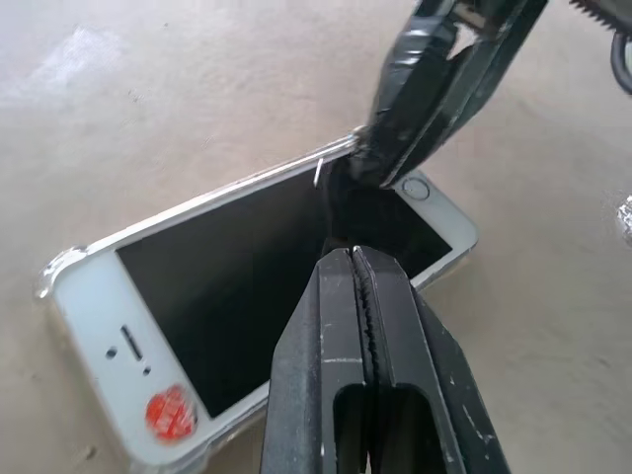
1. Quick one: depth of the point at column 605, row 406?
Approximately 12.5 cm.
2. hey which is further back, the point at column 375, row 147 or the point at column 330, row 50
The point at column 330, row 50.
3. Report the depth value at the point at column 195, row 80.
Approximately 16.9 cm.
